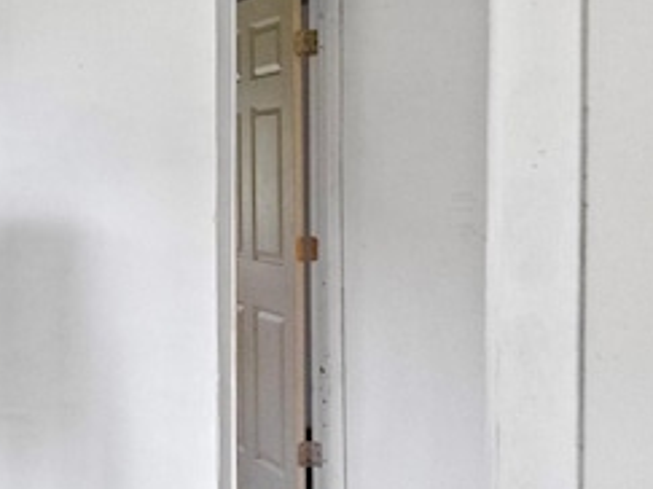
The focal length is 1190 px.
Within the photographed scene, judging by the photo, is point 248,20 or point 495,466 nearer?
point 495,466

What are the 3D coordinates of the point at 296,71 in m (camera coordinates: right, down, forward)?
(-0.11, -0.58, 4.07)

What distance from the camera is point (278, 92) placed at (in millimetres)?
4168

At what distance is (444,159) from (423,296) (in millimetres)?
458

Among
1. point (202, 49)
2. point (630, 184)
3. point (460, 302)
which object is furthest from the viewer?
point (460, 302)

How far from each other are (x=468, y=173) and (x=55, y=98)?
1.42 metres

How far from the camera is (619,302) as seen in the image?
197cm

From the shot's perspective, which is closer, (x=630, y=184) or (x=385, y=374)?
(x=630, y=184)

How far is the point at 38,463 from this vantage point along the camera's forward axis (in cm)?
329

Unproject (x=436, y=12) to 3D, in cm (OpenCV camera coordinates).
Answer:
(35, -75, 399)

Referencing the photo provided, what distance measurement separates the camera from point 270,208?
4.27 meters

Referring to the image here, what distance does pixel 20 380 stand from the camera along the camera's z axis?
332cm

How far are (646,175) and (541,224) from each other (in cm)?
17

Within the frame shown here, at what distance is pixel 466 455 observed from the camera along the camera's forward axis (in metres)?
4.00

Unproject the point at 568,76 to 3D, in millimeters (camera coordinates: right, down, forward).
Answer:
(379, -265, 1977)

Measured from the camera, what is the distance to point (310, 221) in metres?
4.15

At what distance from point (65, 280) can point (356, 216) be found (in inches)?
47.9

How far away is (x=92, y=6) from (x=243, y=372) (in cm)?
176

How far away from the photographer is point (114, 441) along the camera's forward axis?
10.5 feet

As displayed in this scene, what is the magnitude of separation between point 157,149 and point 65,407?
769mm

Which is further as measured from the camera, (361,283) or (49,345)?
(361,283)

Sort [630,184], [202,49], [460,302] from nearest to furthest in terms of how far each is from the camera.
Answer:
[630,184]
[202,49]
[460,302]

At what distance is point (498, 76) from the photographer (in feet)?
6.65
